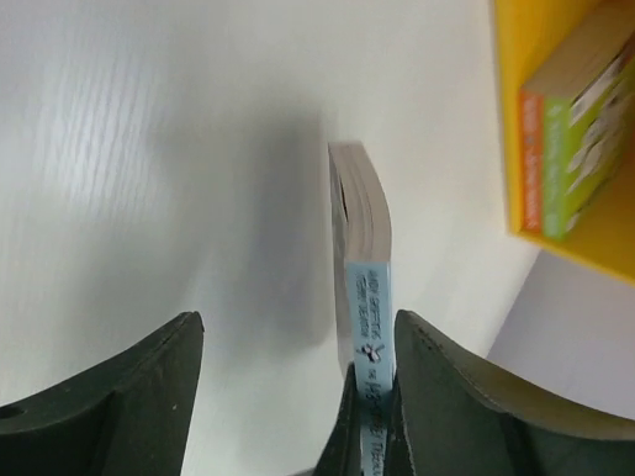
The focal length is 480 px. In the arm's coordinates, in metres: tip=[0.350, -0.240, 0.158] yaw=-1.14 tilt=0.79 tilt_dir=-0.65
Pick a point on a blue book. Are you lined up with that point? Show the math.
Blue book: at (359, 209)
Where the gripper would land if lowered vertically: (110, 192)
Gap right in the image ≈ 0.071 m
Gap up in the image ≈ 0.005 m (as if seen from straight overhead; perspective puts the point's pixel below the landing spot)
Image right, in the arm's axes = (cos(yaw), sin(yaw)) = (cos(-1.14), sin(-1.14)) = (0.418, -0.909)
Image up, in the arm's axes = (-sin(yaw), cos(yaw)) = (0.909, 0.418)
Move = gap right × image right + gap up × image up = 0.071 × (0.418, -0.909) + 0.005 × (0.909, 0.418) = (0.034, -0.062) m
Goal = tip + move = (0.350, -0.240) + (0.034, -0.062) = (0.384, -0.302) m
Length of the move = √(0.034² + (-0.062)²) = 0.071 m
Lined up (within 0.02 m)? 0.071 ≥ 0.02, so no
